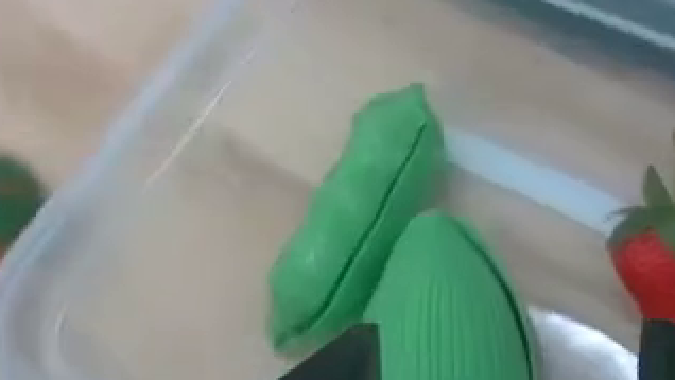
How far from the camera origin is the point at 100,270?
0.272 metres

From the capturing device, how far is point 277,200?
25.3cm

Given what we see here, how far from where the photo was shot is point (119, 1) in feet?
1.088

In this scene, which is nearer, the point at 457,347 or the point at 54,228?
the point at 457,347

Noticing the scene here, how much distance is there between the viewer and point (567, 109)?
22.0 centimetres

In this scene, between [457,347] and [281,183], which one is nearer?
[457,347]

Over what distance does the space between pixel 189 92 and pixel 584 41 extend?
5.08 inches

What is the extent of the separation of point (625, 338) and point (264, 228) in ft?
0.420

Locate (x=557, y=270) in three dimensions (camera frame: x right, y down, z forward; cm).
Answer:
(6.6, 2.4, 20.1)

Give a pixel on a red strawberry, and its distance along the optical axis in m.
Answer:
[673,260], 0.160 m

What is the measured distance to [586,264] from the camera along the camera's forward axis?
19.8cm

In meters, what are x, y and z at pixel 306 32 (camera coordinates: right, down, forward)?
(-0.011, -0.061, 0.281)

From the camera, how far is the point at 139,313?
0.257m

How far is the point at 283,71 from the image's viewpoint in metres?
0.277

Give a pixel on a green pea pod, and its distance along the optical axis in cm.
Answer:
(355, 211), 20.5 cm

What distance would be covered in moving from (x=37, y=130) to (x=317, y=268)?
0.565 ft

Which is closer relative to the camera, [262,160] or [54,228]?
[54,228]

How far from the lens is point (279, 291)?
0.684 ft
